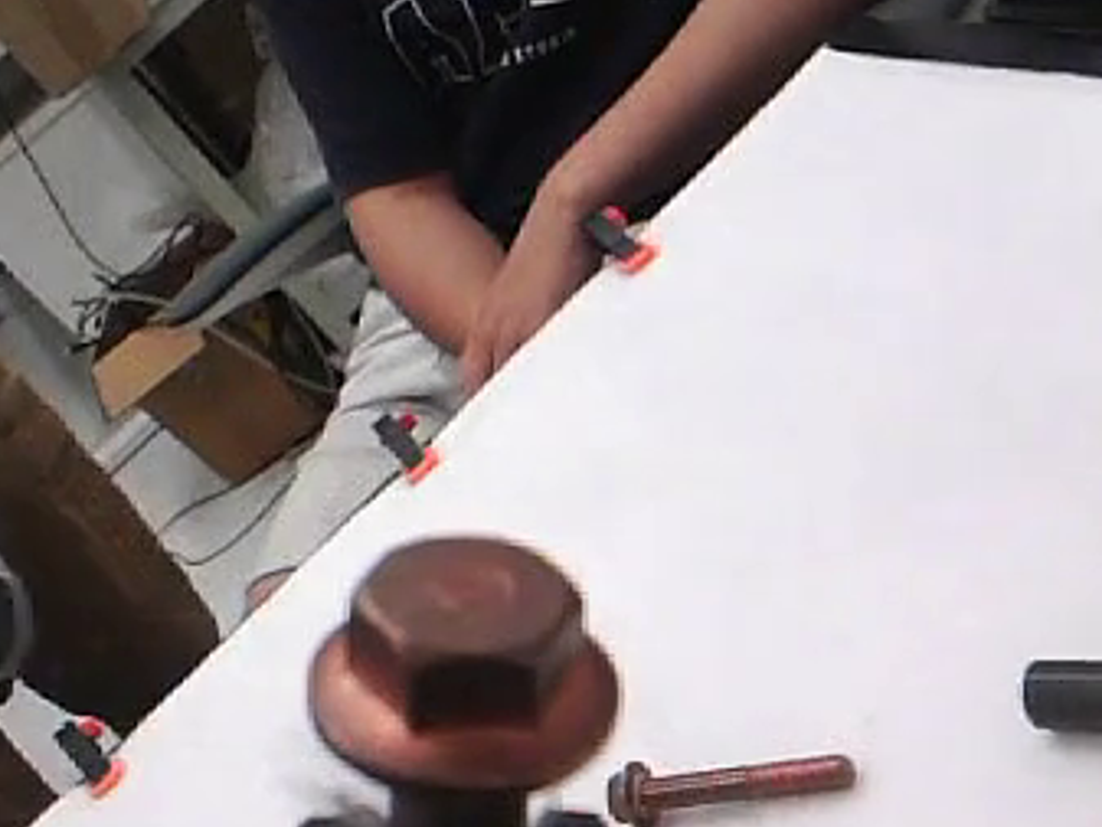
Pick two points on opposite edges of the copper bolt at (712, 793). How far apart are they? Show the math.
True span: about 6.5 cm
Opposite edges: (609, 797), (844, 788)
Span in pixels = sqrt((844 - 609)^2 + (797 - 788)^2) = 235 px
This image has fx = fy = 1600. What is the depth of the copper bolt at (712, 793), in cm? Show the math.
Distance from the camera = focal length * true span / span in pixels = 1600 * 6.5 / 235 = 44.3 cm
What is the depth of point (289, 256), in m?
1.174
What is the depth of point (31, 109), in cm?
216.7
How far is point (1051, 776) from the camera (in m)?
0.382
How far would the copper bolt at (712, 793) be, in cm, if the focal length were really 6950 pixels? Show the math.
Distance from the camera = focal length * true span / span in pixels = 6950 * 6.5 / 235 = 192.2 cm
